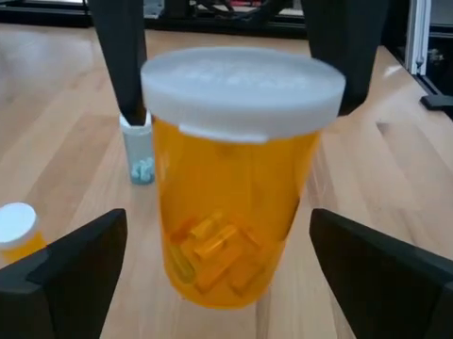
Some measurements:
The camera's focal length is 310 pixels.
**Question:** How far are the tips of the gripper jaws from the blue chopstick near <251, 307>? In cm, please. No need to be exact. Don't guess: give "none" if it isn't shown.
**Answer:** none

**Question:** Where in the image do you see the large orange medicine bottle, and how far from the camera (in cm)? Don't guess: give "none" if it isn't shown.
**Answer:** <234, 179>, 6 cm

